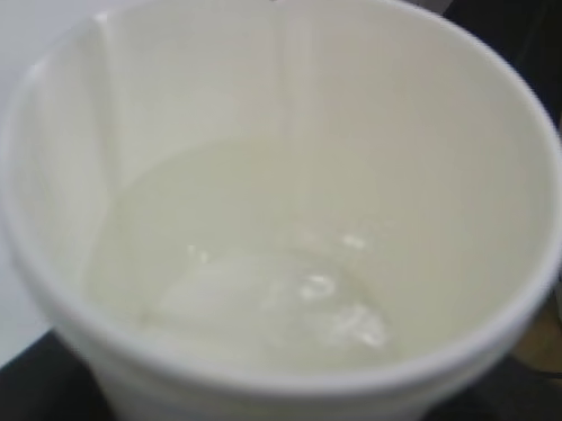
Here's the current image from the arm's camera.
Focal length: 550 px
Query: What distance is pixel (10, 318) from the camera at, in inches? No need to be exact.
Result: 11 inches
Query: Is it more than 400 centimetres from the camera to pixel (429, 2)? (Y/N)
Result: N
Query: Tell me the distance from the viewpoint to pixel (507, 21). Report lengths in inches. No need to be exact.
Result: 40 inches
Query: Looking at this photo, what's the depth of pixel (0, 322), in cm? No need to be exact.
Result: 27 centimetres
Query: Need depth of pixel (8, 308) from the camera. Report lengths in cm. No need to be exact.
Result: 27 centimetres
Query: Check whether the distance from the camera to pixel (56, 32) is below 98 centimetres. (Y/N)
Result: Y
